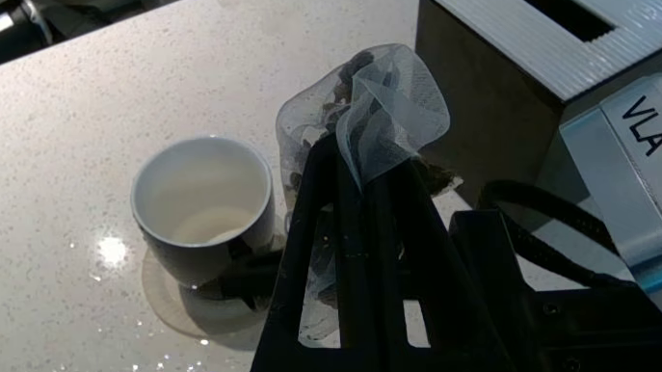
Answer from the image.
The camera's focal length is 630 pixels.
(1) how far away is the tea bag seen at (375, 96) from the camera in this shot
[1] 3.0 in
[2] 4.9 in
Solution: [2] 4.9 in
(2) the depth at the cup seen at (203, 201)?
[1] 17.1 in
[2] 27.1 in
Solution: [1] 17.1 in
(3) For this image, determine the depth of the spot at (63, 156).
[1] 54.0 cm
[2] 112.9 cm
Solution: [1] 54.0 cm
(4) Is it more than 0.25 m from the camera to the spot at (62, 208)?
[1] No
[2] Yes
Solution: [2] Yes
